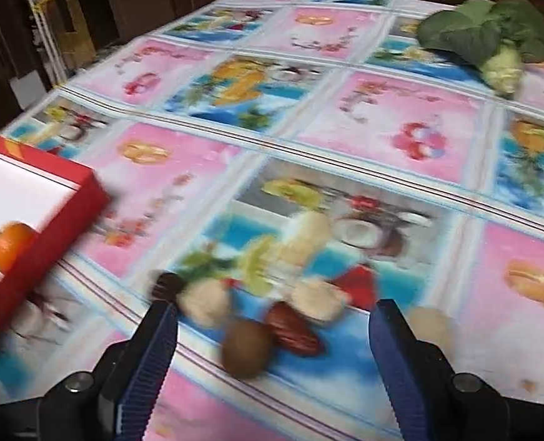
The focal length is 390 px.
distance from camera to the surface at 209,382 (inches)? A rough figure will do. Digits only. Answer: 6
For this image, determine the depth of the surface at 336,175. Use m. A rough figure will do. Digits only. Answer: 0.24
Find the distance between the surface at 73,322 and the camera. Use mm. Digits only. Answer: 185
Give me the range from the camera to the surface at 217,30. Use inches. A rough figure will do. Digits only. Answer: 18
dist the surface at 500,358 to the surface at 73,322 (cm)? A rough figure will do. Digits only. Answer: 21
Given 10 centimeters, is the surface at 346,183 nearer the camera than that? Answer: no
